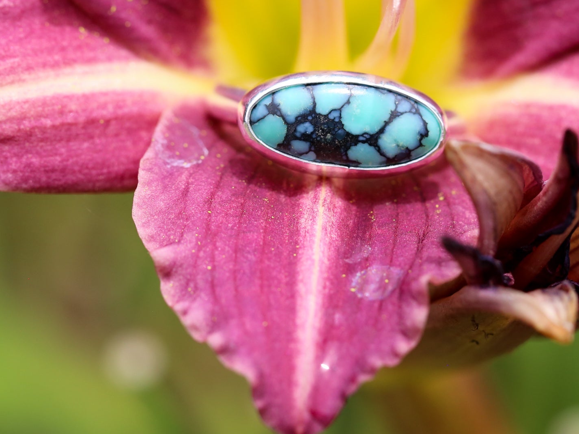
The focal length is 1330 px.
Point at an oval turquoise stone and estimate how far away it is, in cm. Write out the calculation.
Pixel: (345, 125)
Endpoints: (247, 117), (442, 132)
Size in pixels = sqrt((442 - 247)**2 + (132 - 117)**2) = 196 px
Physical size ~ 2.0 cm
Distance from the camera = focal length * physical size / size in pixels = 1330 * 2.0 / 196 = 13.6 cm
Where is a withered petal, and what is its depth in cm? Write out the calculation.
Pixel: (493, 323)
Endpoints: (403, 362), (576, 302)
Size in pixels = sqrt((576 - 403)**2 + (362 - 302)**2) = 183 px
Physical size ~ 1.8 cm
Distance from the camera = focal length * physical size / size in pixels = 1330 * 1.8 / 183 = 13.1 cm
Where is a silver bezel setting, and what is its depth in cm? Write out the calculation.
Pixel: (336, 79)
Endpoints: (238, 114), (444, 134)
Size in pixels = sqrt((444 - 238)**2 + (134 - 114)**2) = 207 px
Physical size ~ 2.1 cm
Distance from the camera = focal length * physical size / size in pixels = 1330 * 2.1 / 207 = 13.5 cm
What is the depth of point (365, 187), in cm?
14.3
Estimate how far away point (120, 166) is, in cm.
14.3
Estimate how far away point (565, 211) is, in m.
0.126
